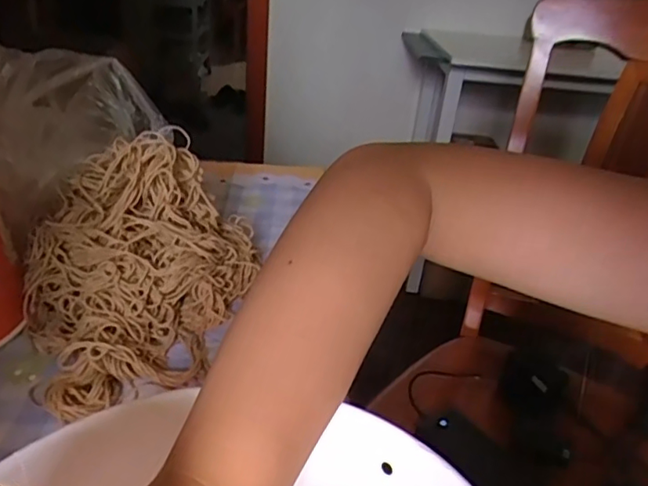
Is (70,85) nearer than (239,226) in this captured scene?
No

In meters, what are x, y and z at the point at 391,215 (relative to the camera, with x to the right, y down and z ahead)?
(0.026, -0.011, 0.216)

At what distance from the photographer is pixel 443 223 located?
225 millimetres

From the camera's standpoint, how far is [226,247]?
18.50 inches

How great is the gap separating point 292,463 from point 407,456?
0.163 feet

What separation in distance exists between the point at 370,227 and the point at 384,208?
0.011m

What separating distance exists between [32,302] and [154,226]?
0.110m

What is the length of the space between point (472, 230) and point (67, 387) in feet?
0.932

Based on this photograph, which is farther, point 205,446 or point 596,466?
point 596,466

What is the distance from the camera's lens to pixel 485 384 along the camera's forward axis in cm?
84.8

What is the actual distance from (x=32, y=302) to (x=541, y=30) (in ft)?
2.960

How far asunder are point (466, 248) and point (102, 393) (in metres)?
0.260

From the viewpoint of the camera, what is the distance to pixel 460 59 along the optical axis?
1.568 meters

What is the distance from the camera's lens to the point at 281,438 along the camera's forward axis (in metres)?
0.156

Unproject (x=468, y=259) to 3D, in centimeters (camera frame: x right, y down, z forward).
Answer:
(6.0, 0.7, 22.9)

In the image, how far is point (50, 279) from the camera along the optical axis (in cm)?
42.5

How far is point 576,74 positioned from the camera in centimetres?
162.2

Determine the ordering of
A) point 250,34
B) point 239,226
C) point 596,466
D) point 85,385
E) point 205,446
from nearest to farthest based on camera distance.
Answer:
point 205,446
point 85,385
point 239,226
point 596,466
point 250,34

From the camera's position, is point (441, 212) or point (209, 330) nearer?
point (441, 212)

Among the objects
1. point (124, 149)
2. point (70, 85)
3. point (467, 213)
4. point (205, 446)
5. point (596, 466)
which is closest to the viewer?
point (205, 446)

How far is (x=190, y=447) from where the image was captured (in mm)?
152

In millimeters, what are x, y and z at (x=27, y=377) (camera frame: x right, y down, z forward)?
(-205, 93, 385)

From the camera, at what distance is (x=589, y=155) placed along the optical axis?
85.8cm
